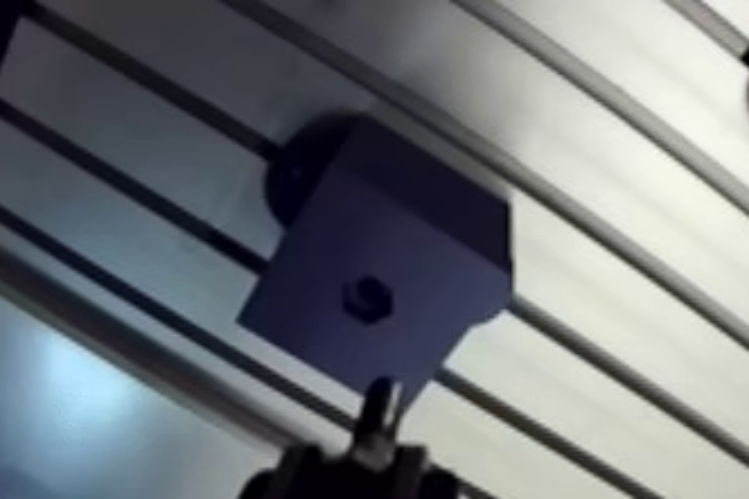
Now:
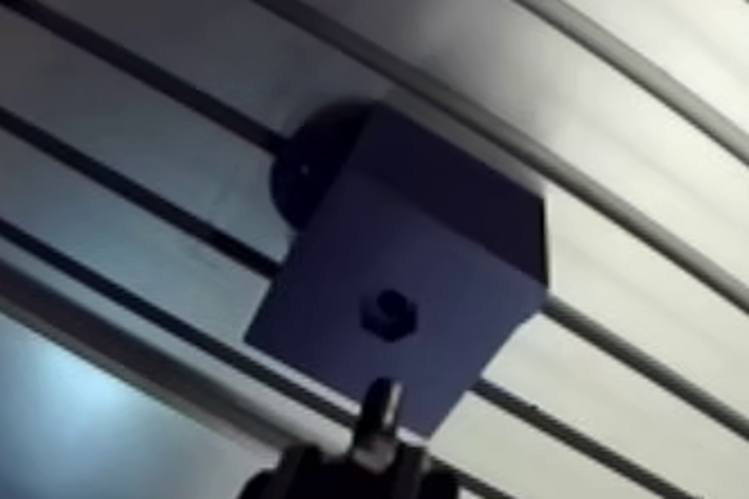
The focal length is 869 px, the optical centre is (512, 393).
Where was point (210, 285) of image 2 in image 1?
[206, 281]
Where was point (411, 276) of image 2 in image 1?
[388, 265]
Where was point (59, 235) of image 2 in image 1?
[68, 232]
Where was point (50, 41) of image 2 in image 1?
[69, 52]
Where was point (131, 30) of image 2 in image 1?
[143, 44]
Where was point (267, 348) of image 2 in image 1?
[254, 333]
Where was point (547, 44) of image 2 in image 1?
[513, 62]
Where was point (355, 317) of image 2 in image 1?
[337, 301]
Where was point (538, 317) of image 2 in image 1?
[506, 315]
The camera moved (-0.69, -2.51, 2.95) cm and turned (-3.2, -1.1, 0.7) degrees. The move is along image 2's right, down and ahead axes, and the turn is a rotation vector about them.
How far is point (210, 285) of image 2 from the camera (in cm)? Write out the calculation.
Same point in image 1: (206, 281)
Lens distortion: too large to triangulate
Depth by eye ≈ 35.1 cm
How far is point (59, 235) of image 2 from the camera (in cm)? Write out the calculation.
Same point in image 1: (68, 232)
Lens distortion: too large to triangulate
Depth by eye ≈ 33.5 cm
